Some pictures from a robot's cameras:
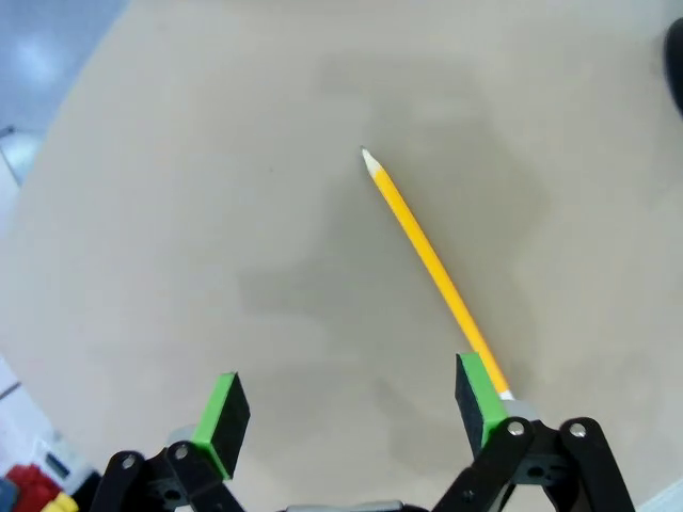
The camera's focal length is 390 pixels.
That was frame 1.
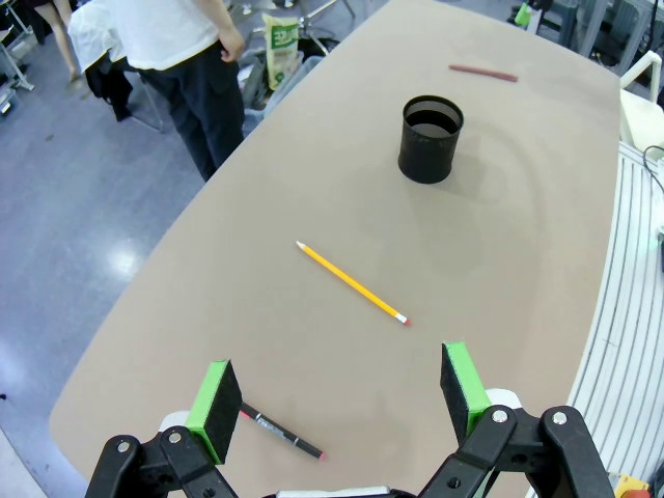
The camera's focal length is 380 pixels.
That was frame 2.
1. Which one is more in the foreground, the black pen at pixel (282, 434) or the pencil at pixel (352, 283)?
The black pen.
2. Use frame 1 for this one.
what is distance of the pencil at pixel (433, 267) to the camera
204 mm.
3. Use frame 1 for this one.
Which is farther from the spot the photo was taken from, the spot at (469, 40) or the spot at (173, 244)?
The spot at (173, 244).
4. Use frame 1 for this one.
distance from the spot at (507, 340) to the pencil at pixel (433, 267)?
68 mm.
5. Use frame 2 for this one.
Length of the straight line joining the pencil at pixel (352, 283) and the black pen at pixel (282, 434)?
203 mm.
